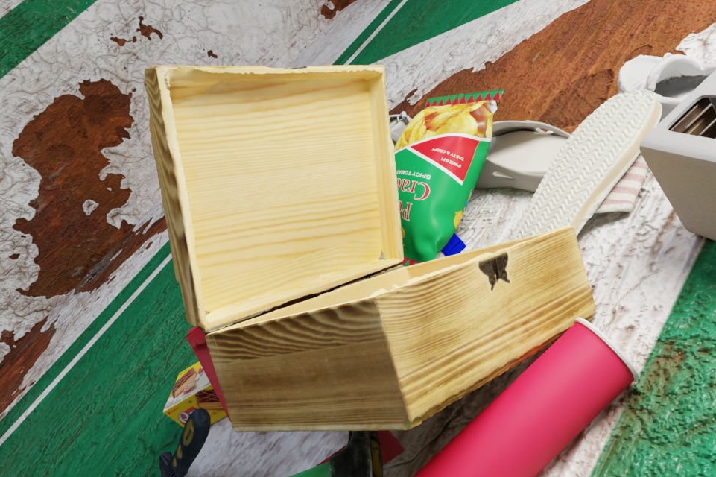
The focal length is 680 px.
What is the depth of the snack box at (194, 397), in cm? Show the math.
Endpoints: (183, 370), (211, 424)
True span: about 8.9 cm
Span in pixels = sqrt((211 - 183)^2 + (424 - 370)^2) = 61 px
Depth = focal length * true span / span in pixels = 680 * 8.9 / 61 = 99.2 cm
